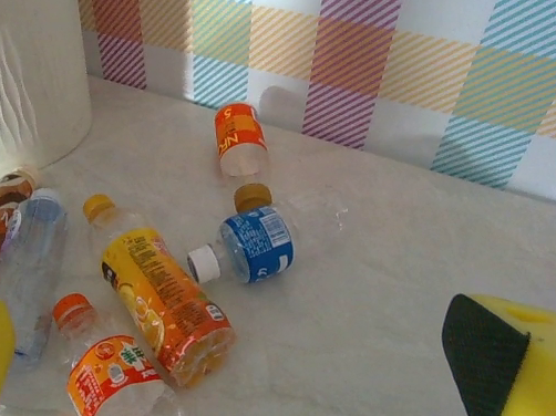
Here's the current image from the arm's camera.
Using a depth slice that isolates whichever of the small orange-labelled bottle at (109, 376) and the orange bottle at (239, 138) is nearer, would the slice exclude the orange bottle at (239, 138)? yes
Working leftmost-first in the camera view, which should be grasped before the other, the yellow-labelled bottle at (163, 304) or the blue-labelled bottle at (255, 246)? the yellow-labelled bottle
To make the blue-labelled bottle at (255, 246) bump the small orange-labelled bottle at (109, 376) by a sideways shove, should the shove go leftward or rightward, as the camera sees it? leftward
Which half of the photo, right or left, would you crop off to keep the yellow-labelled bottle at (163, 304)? right
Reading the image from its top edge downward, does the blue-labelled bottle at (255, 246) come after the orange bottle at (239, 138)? yes
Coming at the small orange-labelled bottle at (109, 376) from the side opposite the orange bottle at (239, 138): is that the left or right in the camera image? left
